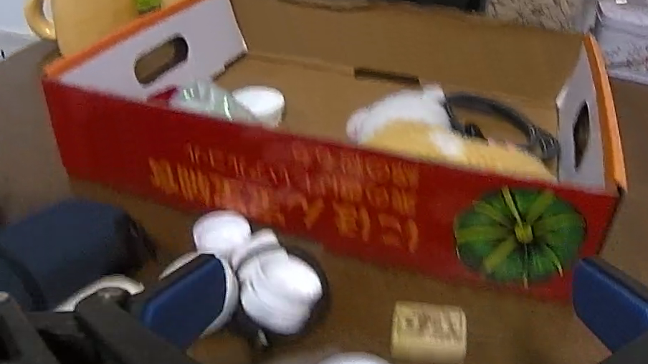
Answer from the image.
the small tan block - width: 31 mm.
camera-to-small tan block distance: 212 mm.
